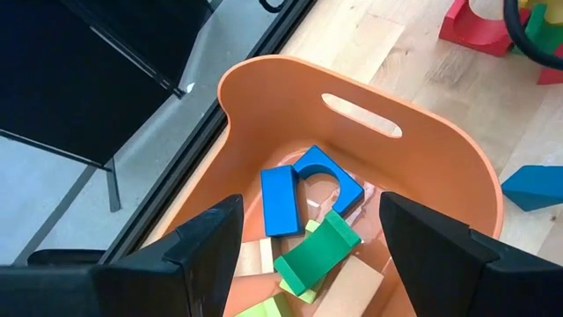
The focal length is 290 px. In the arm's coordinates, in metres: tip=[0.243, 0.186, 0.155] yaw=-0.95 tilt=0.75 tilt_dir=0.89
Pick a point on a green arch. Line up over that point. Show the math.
Green arch: pixel (317, 255)
Where the gripper would land: (335, 240)
Gap right in the picture ≈ -0.015 m
Gap up in the picture ≈ -0.010 m
Picture right, in the arm's axes = (cos(yaw), sin(yaw)) = (cos(-0.95), sin(-0.95)) = (0.582, -0.813)
Picture up, in the arm's axes = (-sin(yaw), cos(yaw)) = (0.813, 0.582)
Move = gap right × picture right + gap up × picture up = -0.015 × (0.582, -0.813) + (-0.010) × (0.813, 0.582) = (-0.017, 0.006) m
Goal = tip + move = (0.243, 0.186) + (-0.017, 0.006) = (0.226, 0.192) m
Distance to move = √((-0.017)² + 0.006²) = 0.018 m
Already lined up (within 0.02 m)? 0.018 < 0.02, so yes
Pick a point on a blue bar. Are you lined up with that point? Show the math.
Blue bar: pixel (279, 201)
Where the gripper would land: (335, 240)
Gap right in the picture ≈ -0.048 m
Gap up in the picture ≈ 0.037 m
Picture right, in the arm's axes = (cos(yaw), sin(yaw)) = (cos(-0.95), sin(-0.95)) = (0.582, -0.813)
Picture up, in the arm's axes = (-sin(yaw), cos(yaw)) = (0.813, 0.582)
Move = gap right × picture right + gap up × picture up = -0.048 × (0.582, -0.813) + 0.037 × (0.813, 0.582) = (0.002, 0.061) m
Goal = tip + move = (0.243, 0.186) + (0.002, 0.061) = (0.245, 0.247) m
Distance to move = √(0.002² + 0.061²) = 0.061 m
Lined up (within 0.02 m)? 0.061 ≥ 0.02, so no
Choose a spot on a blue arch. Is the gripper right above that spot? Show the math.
Blue arch: pixel (344, 180)
Where the gripper would land: (335, 240)
Gap right in the picture ≈ 0.010 m
Gap up in the picture ≈ 0.050 m
Picture right, in the arm's axes = (cos(yaw), sin(yaw)) = (cos(-0.95), sin(-0.95)) = (0.582, -0.813)
Picture up, in the arm's axes = (-sin(yaw), cos(yaw)) = (0.813, 0.582)
Move = gap right × picture right + gap up × picture up = 0.010 × (0.582, -0.813) + 0.050 × (0.813, 0.582) = (0.046, 0.021) m
Goal = tip + move = (0.243, 0.186) + (0.046, 0.021) = (0.289, 0.207) m
Distance to move = √(0.046² + 0.021²) = 0.051 m
Lined up (within 0.02 m)? 0.051 ≥ 0.02, so no
